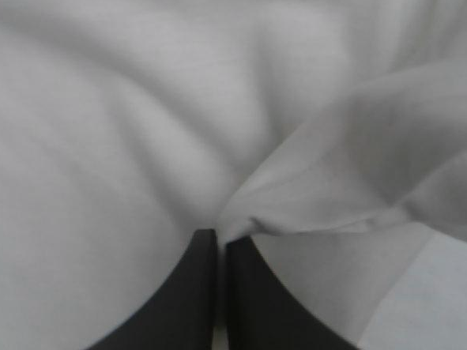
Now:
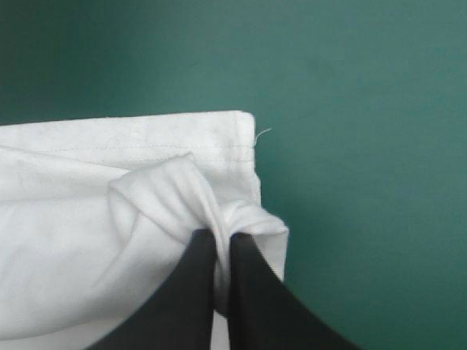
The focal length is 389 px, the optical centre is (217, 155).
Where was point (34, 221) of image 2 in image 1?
out of view
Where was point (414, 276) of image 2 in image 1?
out of view
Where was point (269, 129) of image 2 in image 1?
out of view
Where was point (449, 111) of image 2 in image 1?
out of view
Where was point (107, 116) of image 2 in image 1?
out of view
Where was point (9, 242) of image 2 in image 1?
out of view
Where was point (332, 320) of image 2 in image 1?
out of view
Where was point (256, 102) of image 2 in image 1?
out of view
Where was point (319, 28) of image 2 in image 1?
out of view
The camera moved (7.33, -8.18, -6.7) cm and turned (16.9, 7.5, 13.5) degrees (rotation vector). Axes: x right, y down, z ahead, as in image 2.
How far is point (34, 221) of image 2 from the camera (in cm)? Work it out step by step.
In image 1: out of view, so can't triangulate
Depth by eye ≈ 16.6 cm
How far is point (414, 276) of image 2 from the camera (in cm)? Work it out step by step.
In image 1: out of view, so can't triangulate
Depth by eye ≈ 18.7 cm
